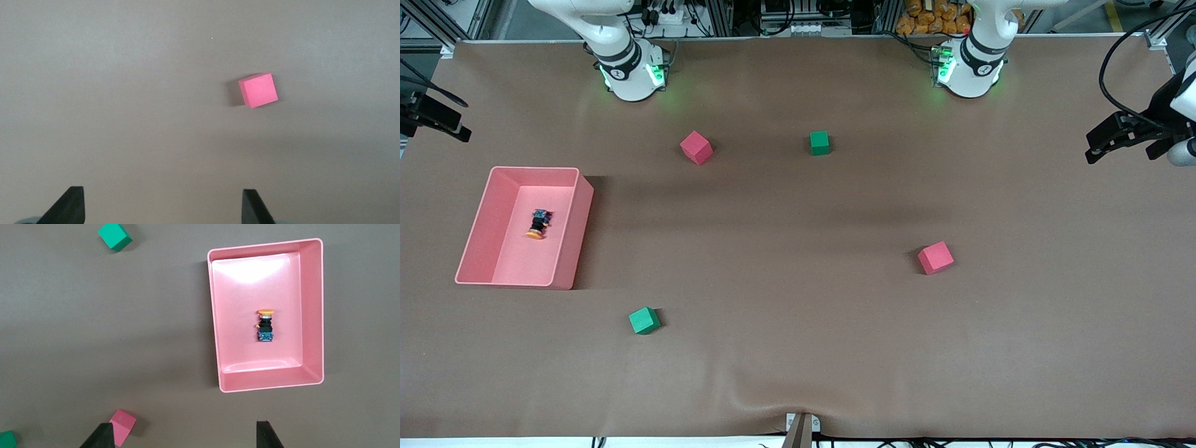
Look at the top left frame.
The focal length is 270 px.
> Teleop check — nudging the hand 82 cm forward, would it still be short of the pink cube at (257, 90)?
no
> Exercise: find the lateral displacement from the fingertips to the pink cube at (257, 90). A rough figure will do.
0.17 m to the right
